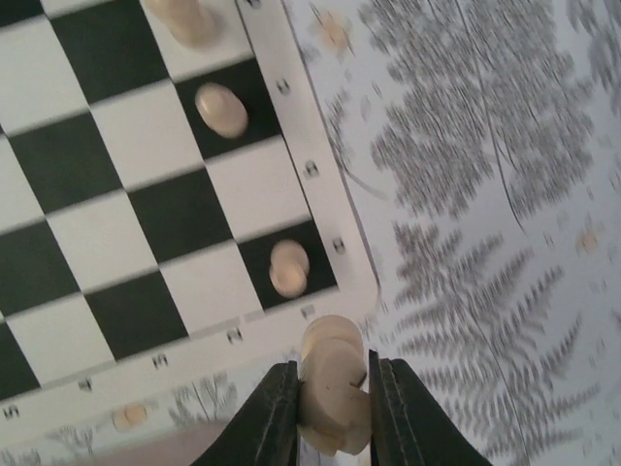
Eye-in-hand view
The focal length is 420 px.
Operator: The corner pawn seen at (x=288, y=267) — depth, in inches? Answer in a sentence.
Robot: The corner pawn seen at (x=288, y=267) sits 7.2 in from the camera.
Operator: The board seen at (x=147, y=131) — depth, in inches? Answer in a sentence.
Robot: The board seen at (x=147, y=131) sits 7.1 in from the camera.
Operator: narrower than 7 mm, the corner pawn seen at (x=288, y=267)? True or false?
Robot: False
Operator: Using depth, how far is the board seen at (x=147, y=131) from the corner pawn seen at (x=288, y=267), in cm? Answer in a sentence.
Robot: The distance of the board seen at (x=147, y=131) from the corner pawn seen at (x=288, y=267) is about 8.5 cm.
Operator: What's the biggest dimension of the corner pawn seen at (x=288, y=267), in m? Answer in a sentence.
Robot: From one end to the other, the corner pawn seen at (x=288, y=267) is roughly 0.027 m.
